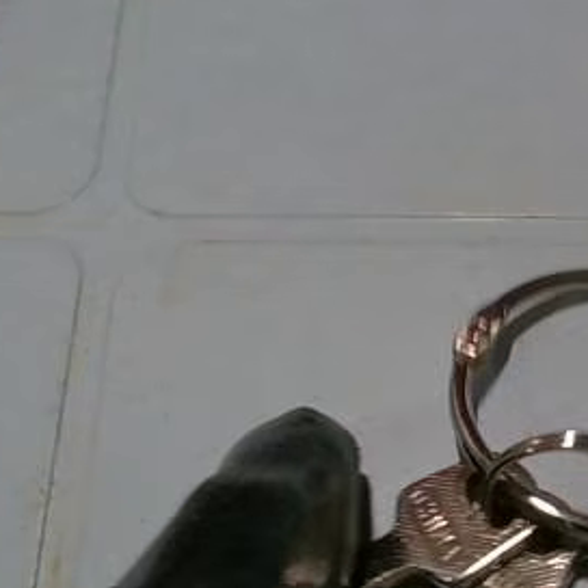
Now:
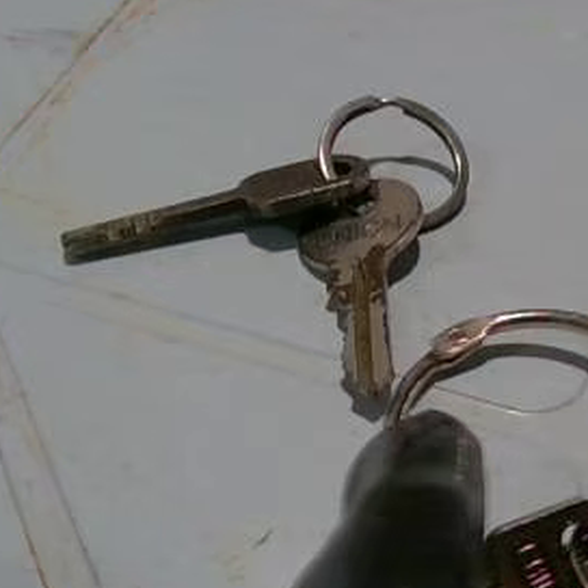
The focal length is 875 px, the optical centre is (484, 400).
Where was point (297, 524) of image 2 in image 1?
out of view
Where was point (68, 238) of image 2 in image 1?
out of view
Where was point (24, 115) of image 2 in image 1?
out of view
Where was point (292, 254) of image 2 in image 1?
out of view
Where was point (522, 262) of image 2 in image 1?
[41, 75]
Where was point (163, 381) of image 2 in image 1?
out of view
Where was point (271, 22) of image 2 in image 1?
out of view
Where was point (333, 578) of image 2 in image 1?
on the gripper
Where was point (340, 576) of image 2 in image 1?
on the gripper
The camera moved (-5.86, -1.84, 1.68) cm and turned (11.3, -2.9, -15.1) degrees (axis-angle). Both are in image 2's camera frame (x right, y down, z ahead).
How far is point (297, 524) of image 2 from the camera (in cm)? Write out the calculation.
Match in image 1: out of view, so can't triangulate
Depth by eye: about 10.5 cm
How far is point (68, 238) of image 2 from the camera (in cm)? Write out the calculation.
Match in image 1: out of view, so can't triangulate
Depth by eye: about 13.3 cm
